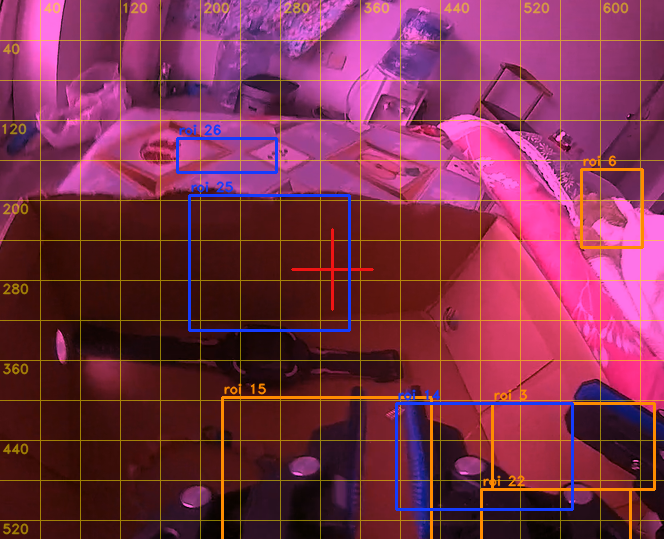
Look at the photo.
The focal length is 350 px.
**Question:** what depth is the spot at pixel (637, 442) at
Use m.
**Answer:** 0.088

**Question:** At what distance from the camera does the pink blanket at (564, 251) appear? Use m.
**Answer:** 0.445

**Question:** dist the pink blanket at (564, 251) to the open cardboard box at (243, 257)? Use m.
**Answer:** 0.465

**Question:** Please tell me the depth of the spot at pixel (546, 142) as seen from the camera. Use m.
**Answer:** 0.675

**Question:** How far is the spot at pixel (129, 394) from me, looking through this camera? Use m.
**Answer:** 0.184

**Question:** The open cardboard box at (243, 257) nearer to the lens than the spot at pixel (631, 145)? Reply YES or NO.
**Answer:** YES

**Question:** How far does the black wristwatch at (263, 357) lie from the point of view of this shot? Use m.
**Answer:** 0.221

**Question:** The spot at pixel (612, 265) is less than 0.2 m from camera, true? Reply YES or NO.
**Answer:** NO

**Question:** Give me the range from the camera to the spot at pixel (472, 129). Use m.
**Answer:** 0.696

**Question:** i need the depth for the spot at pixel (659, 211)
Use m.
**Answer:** 2.355

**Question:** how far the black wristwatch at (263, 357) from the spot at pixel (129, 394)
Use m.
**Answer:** 0.093

